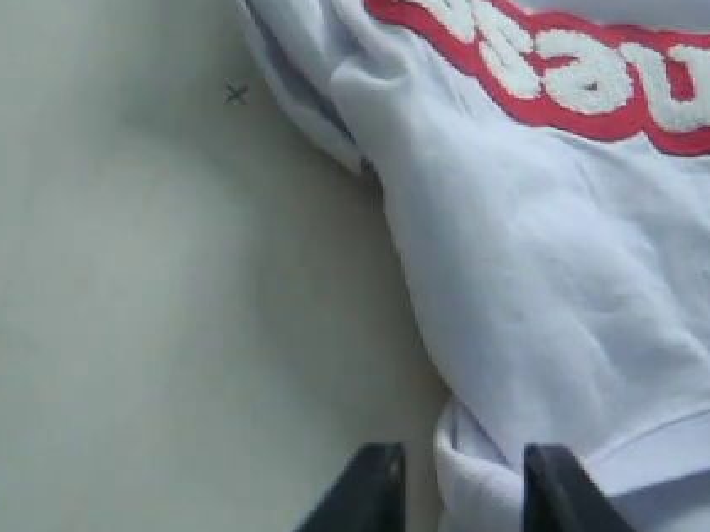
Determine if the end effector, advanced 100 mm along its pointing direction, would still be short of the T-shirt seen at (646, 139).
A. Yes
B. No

A

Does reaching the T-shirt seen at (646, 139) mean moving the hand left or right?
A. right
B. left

A

